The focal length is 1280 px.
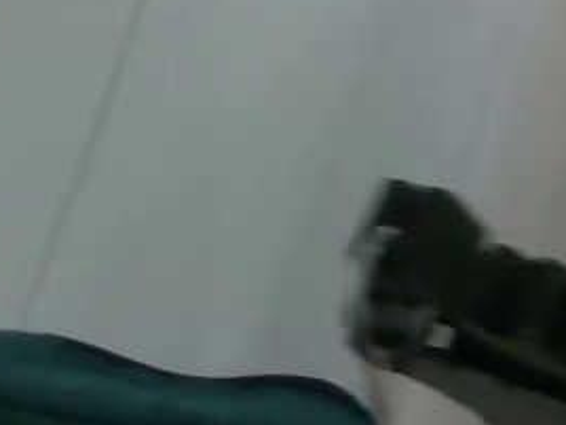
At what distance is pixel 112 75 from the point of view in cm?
68.3

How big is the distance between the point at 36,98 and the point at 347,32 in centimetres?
34.7

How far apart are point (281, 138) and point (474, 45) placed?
332 mm

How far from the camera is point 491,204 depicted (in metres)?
1.318

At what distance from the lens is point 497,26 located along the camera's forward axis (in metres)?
1.193

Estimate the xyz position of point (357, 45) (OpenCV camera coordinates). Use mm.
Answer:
(54, -122, 948)

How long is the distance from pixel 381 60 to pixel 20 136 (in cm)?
42.2

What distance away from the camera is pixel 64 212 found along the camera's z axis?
68.2 cm

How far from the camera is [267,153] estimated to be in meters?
0.871

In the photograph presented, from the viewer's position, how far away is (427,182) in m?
1.148

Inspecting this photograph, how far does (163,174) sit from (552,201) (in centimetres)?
83.4

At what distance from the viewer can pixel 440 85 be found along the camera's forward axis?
1.111 meters

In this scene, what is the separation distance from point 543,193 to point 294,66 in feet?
2.164

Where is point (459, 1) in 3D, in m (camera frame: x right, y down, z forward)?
(0.145, -0.176, 1.092)

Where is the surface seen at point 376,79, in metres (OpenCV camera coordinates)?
(0.071, -0.102, 0.995)

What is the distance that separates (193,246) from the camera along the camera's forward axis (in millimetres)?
816

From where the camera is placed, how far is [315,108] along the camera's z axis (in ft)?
3.009

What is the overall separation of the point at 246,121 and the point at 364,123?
189 mm
